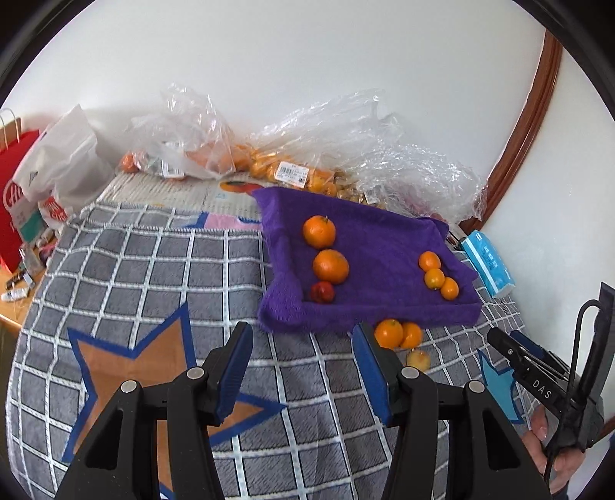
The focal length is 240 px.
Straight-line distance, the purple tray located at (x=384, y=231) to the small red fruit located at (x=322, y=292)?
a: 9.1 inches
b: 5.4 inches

a

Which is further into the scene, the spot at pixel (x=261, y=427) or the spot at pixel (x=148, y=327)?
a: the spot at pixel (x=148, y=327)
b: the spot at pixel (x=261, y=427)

a

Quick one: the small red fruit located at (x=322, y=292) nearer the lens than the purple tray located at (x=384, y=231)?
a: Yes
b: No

a

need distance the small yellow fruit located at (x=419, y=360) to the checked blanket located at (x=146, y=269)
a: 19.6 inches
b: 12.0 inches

b

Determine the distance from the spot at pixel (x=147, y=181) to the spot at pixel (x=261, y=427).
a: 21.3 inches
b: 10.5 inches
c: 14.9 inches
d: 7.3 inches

c

